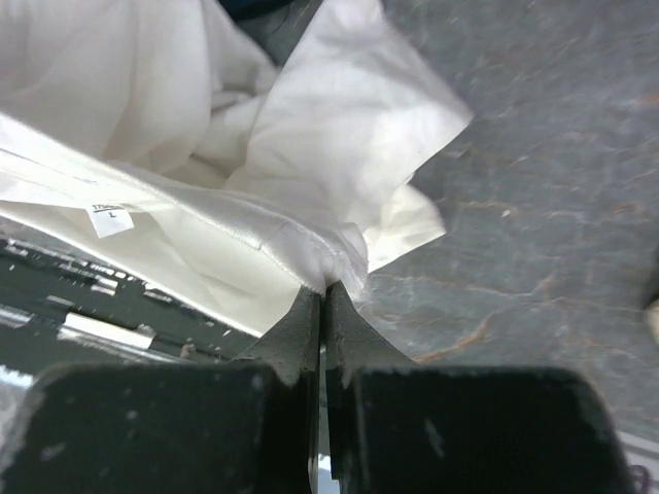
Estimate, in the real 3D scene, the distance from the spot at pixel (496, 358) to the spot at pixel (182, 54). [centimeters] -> about 34.1cm
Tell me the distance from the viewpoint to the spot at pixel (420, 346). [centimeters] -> about 35.2cm
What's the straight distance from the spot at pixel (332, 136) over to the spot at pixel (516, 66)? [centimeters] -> about 15.6cm
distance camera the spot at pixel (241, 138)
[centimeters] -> about 26.2cm
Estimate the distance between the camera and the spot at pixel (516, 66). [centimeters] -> about 29.8cm
